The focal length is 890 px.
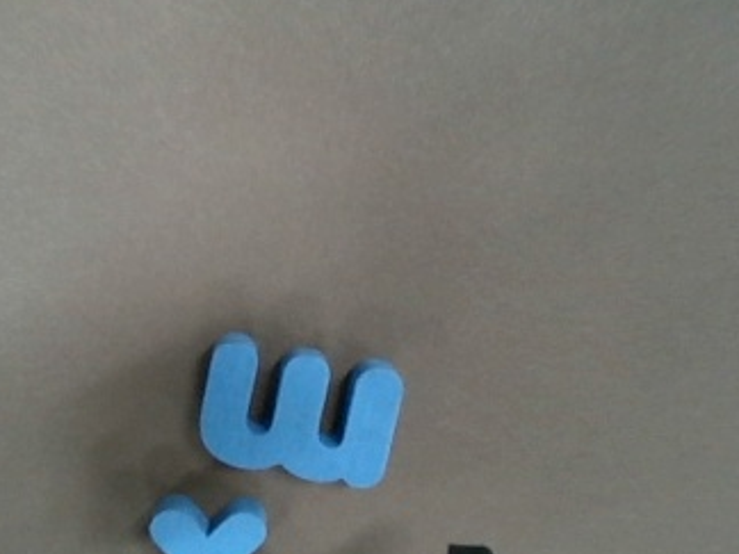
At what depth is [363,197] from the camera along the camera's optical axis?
0.546 feet

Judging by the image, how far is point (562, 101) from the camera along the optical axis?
0.17 m

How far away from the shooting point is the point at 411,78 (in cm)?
16.4

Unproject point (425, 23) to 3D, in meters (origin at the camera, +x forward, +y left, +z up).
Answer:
(0.162, -0.010, 0.046)

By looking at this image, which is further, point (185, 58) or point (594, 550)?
point (594, 550)

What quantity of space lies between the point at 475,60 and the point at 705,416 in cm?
8.4

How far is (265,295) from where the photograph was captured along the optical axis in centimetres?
16.7

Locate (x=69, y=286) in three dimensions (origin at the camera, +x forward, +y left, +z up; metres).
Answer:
(0.162, 0.057, -0.002)

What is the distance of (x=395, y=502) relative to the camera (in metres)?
0.18

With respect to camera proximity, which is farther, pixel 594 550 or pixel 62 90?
pixel 594 550

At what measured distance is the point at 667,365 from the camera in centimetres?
18.1

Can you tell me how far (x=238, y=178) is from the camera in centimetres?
16.2

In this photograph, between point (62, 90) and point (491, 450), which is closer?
point (62, 90)

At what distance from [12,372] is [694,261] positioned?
133 millimetres

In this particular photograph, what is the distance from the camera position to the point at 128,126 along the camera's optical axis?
0.16 m

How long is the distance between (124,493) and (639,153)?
119mm

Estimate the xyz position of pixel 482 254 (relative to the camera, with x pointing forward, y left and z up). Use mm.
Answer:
(172, -21, 4)

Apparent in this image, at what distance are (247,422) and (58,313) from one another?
0.04 meters

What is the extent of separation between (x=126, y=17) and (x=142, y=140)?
2.2cm

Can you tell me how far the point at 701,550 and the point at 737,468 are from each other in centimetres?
1.9

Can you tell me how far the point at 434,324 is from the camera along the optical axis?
173 millimetres
